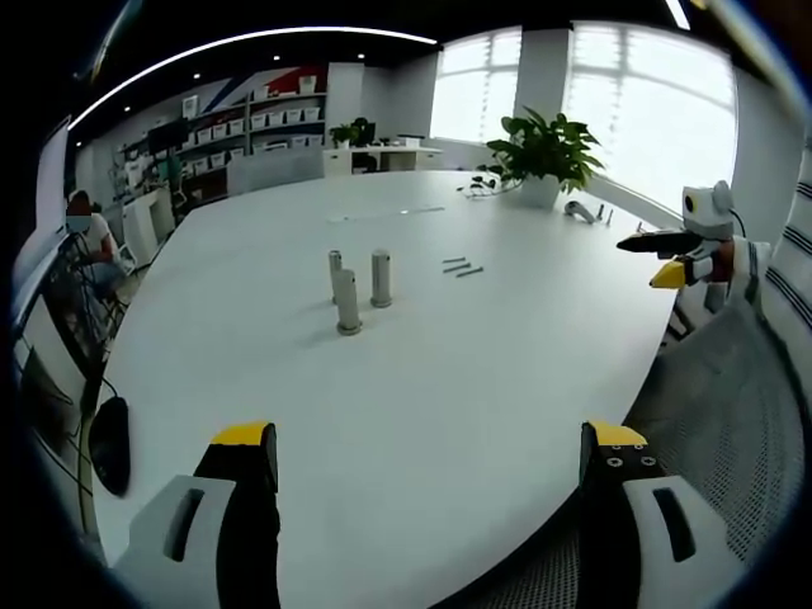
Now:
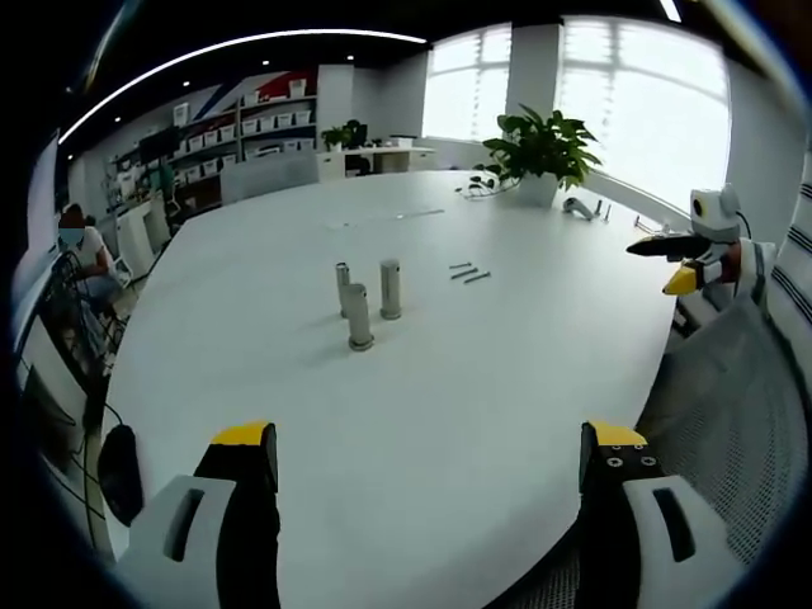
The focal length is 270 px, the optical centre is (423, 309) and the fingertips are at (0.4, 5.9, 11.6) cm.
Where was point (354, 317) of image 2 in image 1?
[343, 303]
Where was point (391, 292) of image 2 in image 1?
[381, 281]
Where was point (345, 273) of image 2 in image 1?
[337, 260]
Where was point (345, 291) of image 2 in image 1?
[336, 278]
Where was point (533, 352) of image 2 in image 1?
[522, 345]
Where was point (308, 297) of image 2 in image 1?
[303, 286]
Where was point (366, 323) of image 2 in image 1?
[355, 309]
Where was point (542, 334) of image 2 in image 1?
[533, 329]
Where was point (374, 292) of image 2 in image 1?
[365, 281]
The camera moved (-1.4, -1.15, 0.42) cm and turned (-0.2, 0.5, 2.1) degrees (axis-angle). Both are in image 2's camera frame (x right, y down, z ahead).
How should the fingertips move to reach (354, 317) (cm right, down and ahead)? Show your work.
Same point in image 1: (343, 303)
Lens distortion: too large to triangulate
Depth by eye ≈ 23.9 cm
Right of the camera = (x − centre x) × depth ÷ focal length = (354 − 423) × 23.9 ÷ 270 = -6.1 cm
Down from the camera = (y − centre y) × depth ÷ focal length = (317 − 309) × 23.9 ÷ 270 = 0.7 cm
From the fingertips = (right, down, depth) − fingertips = (-6.1, 0.7, 23.9) − (0.4, 5.9, 11.6) = (-6.5, -5.2, 12.3) cm
Would the fingertips close on that exact spot? no
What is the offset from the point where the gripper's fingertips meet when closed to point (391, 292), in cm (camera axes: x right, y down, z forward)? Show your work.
Same point in image 1: (381, 281)
Lens distortion: small
Corrected for the turn = (381, 281) rotated by (0.2, -0.5, -2.1) degrees = (378, 282)
Disparity in x = 378 − 391 = -13 px
Pixels from centre = 378 − 423 = -45 px
Depth = (focal length × move right − pixels from centre × move ahead) ÷ disparity = (270 × (-1.4) − (-45) × 0.42) ÷ (-13) = (-378 − (-18.9)) ÷ (-13) = -359.1 ÷ (-13) = 27.6 cm
Right of the camera = (x − centre x) × depth ÷ focal length = (391 − 423) × 27.6 ÷ 270 = -3.3 cm
Down from the camera = (y − centre y) × depth ÷ focal length = (292 − 309) × 27.6 ÷ 270 = -1.7 cm
From the fingertips = (right, down, depth) − fingertips = (-3.3, -1.7, 27.6) − (0.4, 5.9, 11.6) = (-3.7, -7.6, 16.0) cm
Would the fingertips close on that exact spot? no
